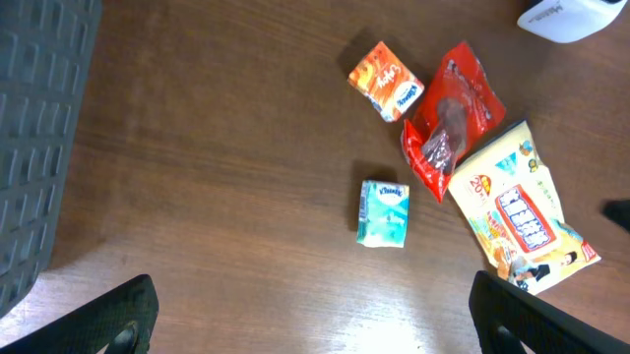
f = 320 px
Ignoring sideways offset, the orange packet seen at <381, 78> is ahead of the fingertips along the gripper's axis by 29.2 centimeters.
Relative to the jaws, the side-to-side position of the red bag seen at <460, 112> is 16.6 centimeters right.
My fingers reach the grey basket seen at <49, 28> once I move 19.8 centimeters left, 6.9 centimeters up and 19.0 centimeters forward.
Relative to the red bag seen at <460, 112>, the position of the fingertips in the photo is lower.
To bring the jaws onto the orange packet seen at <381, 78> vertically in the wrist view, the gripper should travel 1.6 centimeters up.
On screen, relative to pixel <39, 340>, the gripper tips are higher.
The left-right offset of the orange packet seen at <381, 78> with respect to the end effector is 7.2 centimeters right.
